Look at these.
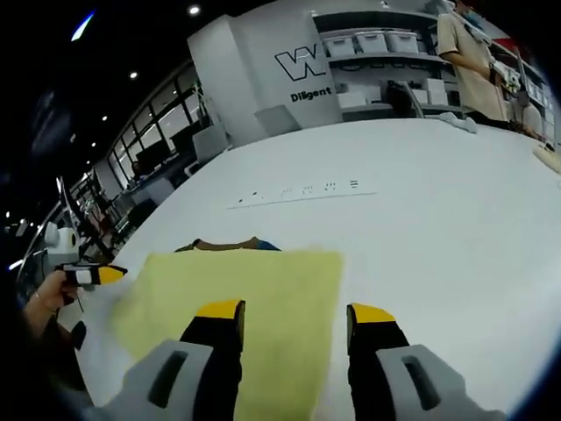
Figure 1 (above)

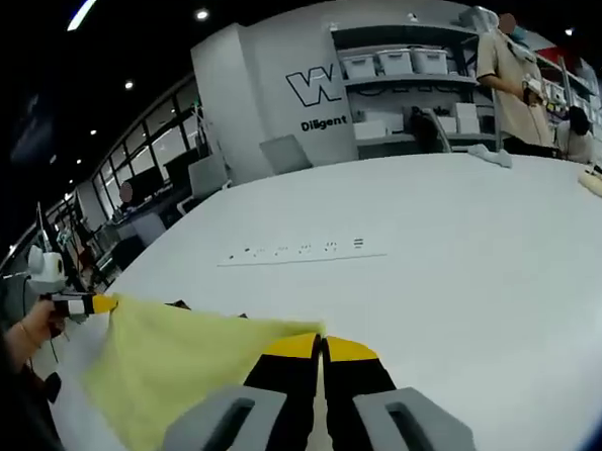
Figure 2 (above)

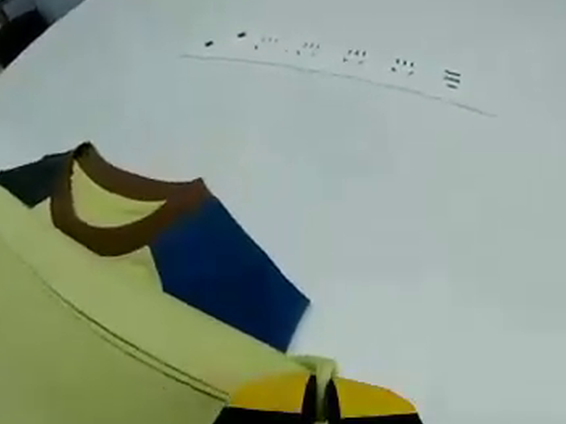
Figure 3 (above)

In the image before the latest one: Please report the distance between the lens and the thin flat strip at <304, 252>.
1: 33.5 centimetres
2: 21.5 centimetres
1: 33.5 centimetres
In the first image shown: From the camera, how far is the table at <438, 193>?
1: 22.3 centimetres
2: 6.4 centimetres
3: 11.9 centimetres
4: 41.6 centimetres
1: 22.3 centimetres
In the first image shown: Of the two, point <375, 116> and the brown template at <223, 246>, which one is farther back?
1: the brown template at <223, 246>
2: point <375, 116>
2: point <375, 116>
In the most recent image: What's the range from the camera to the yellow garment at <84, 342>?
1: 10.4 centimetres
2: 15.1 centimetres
2: 15.1 centimetres
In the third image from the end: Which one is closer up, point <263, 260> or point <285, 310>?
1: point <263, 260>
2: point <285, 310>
2: point <285, 310>
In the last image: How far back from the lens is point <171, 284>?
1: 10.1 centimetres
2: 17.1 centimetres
2: 17.1 centimetres
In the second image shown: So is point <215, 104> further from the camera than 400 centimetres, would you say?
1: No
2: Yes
1: No
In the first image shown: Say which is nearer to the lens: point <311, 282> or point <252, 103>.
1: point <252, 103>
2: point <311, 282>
2: point <311, 282>
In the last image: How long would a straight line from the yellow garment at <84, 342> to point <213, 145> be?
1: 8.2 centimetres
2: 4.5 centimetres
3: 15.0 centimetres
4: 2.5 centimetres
3: 15.0 centimetres
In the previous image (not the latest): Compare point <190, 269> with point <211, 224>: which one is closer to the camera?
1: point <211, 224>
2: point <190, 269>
2: point <190, 269>
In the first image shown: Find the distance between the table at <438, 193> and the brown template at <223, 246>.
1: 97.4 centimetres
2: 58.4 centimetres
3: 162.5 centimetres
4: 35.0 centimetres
4: 35.0 centimetres
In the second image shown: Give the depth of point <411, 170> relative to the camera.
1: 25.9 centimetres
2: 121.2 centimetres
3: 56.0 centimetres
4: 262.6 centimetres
3: 56.0 centimetres
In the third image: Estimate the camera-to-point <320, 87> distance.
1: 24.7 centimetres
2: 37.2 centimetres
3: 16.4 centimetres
1: 24.7 centimetres
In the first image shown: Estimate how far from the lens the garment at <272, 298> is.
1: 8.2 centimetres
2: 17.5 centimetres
2: 17.5 centimetres
